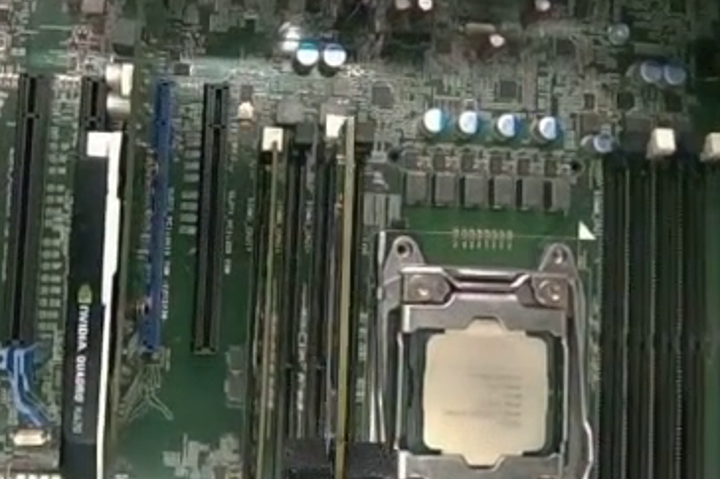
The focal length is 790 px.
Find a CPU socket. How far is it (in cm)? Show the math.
Position in the image: (479, 386)
Edge pixels: (386, 375), (584, 375)
Span in pixels = 584 - 386 = 198 px
True span ≈ 7.0 cm
Depth = focal length * true span / span in pixels = 790 * 7.0 / 198 = 27.9 cm
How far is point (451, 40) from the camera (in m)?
0.282
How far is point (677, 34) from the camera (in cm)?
29.0
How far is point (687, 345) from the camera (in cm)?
27.7
